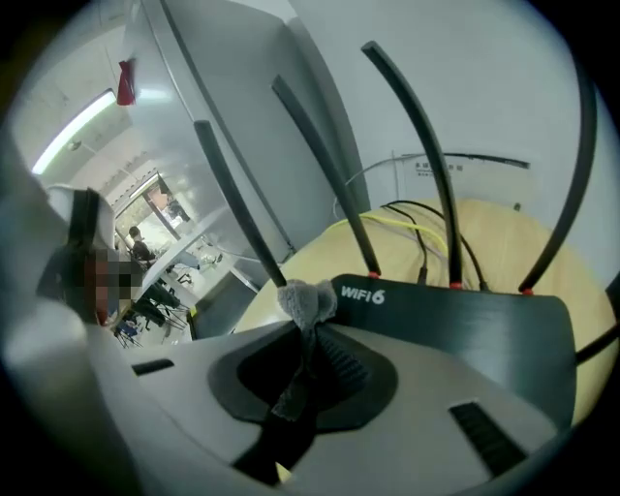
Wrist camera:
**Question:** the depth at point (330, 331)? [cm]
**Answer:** 8.6 centimetres.

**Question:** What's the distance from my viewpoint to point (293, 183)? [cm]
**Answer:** 36.8 centimetres.

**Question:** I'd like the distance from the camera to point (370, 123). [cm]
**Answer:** 27.8 centimetres.

